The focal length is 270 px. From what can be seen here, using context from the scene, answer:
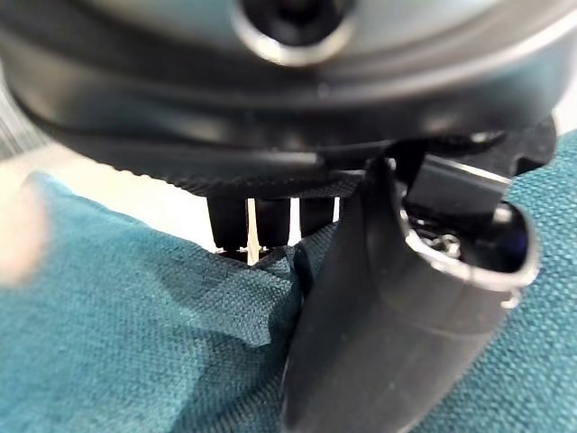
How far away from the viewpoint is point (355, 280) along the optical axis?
68 millimetres

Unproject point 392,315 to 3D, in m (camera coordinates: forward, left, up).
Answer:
(0.063, -0.021, -0.020)

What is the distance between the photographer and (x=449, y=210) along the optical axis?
6.5 centimetres

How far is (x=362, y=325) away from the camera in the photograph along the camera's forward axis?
0.068 metres

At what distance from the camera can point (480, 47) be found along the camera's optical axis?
44 mm

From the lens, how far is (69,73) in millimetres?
47

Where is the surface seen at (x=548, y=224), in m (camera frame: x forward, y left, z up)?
(0.082, -0.075, 0.001)

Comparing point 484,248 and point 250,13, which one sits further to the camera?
point 484,248

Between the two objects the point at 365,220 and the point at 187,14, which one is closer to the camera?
the point at 187,14

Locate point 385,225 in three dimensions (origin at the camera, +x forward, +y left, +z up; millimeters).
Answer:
(61, -19, 0)

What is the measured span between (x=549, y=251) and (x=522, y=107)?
2.06 inches

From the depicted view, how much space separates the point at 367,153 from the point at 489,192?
28 millimetres

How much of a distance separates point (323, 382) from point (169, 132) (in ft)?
0.248

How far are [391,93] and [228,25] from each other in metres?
0.029

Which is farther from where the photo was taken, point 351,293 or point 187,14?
point 351,293

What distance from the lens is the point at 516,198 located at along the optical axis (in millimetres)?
87

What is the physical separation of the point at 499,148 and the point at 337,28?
4.6 cm

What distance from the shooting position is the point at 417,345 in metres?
0.063

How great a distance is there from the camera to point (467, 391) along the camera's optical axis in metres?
0.077

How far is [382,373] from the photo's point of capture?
6.9 cm
